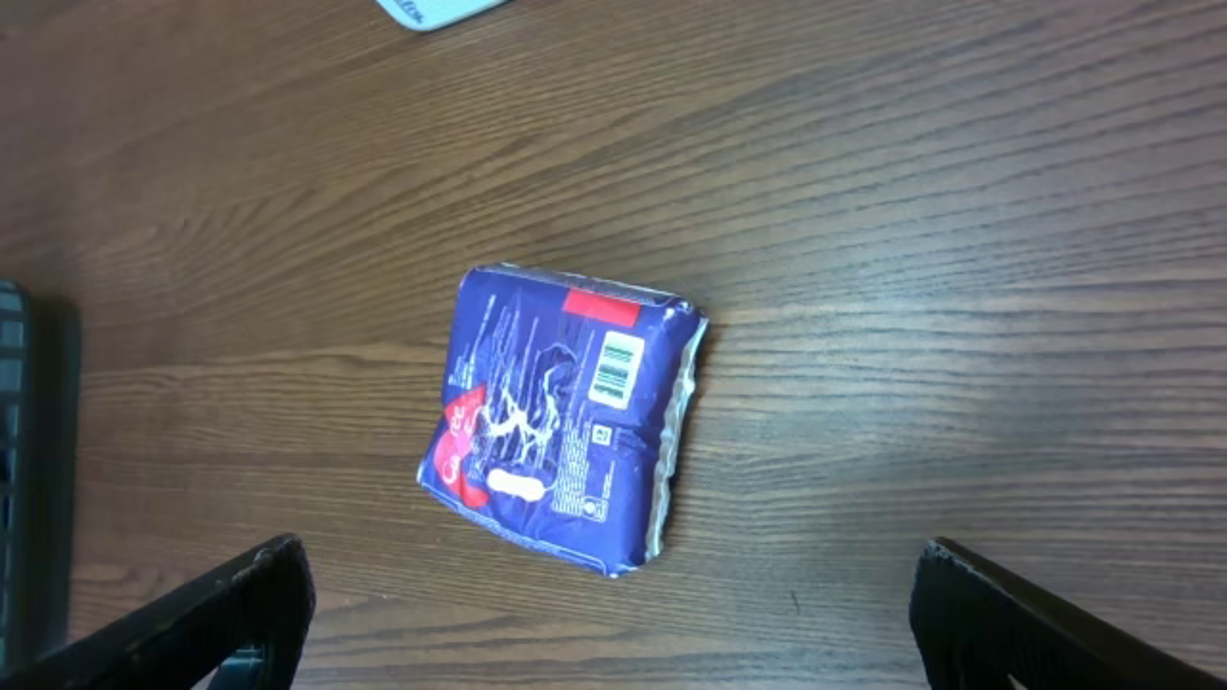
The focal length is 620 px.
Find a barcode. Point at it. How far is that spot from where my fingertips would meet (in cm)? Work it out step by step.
Where the fingertips would meet: at (606, 570), depth ≈ 9.5 cm
Barcode: at (620, 357), depth ≈ 28.4 cm
Forward = object depth - fingertip depth = 28.4 - 9.5 = 18.9 cm
Right of the fingertips ≈ 0.6 cm
Down from the fingertips ≈ -2.8 cm
Straight-line distance = √(forward² + right² + down²) = √(18.9² + 0.6² + (-2.8)²) = 19.1 cm
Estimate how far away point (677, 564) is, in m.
0.321
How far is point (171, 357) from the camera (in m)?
0.507
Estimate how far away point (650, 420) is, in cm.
28.3
